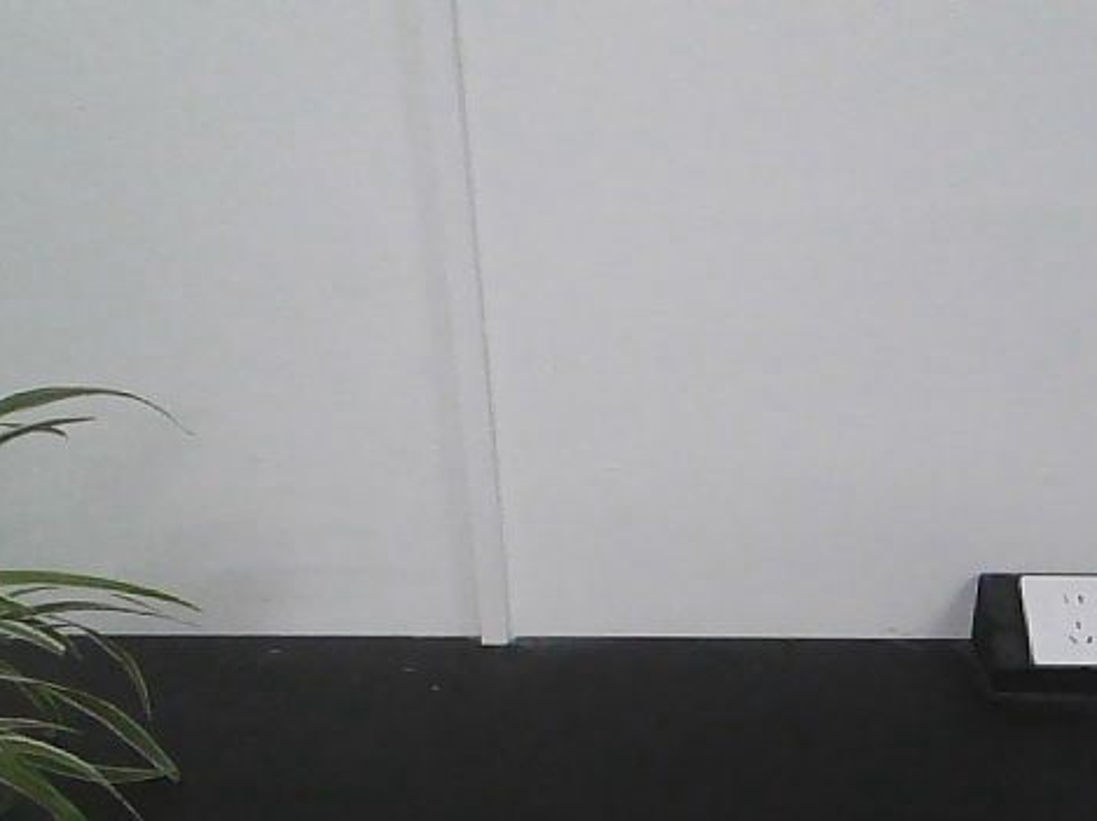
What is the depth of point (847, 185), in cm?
88.6
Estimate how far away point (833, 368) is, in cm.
94.1
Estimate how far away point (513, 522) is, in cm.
101.1
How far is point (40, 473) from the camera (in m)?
0.996
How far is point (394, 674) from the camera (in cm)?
99.5
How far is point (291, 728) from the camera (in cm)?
94.8
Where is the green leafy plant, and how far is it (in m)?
(33, 719), 0.681 m
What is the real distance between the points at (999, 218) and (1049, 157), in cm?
5.6
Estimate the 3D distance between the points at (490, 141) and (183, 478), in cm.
40.4
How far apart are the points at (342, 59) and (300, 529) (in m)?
0.394
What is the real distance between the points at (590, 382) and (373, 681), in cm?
31.9
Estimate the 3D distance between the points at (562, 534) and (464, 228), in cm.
27.1
